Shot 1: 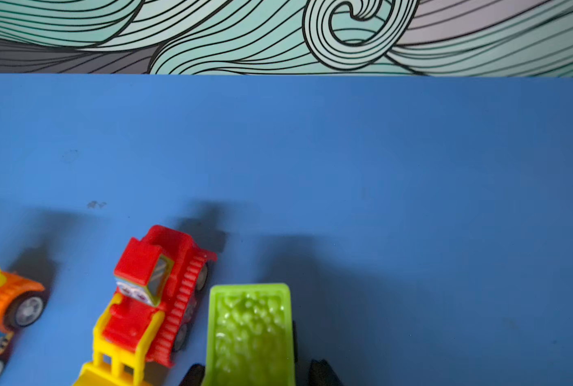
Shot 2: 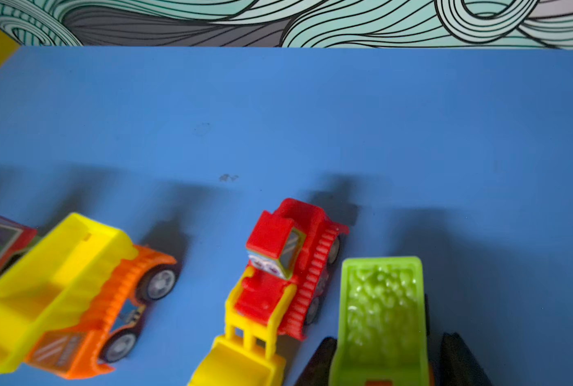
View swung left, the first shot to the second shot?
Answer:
Yes
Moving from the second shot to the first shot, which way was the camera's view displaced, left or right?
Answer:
Right
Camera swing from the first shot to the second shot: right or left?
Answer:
Left
